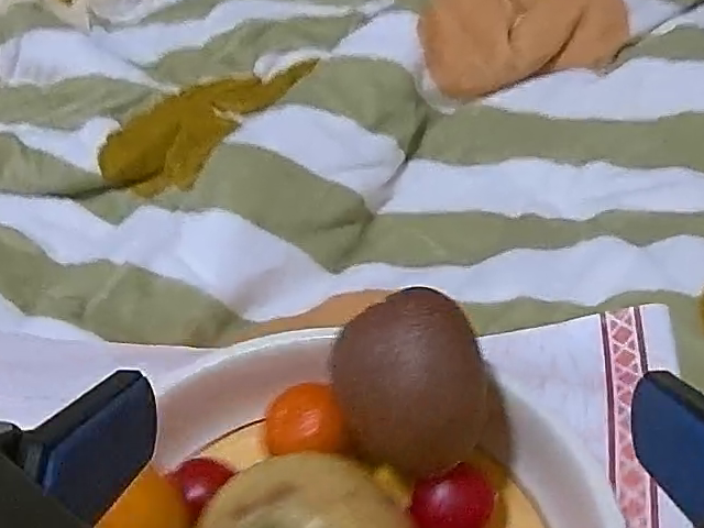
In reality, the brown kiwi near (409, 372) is 4.9cm wide.
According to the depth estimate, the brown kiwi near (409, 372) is 26.0cm from the camera.
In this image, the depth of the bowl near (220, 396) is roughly 30.4cm.
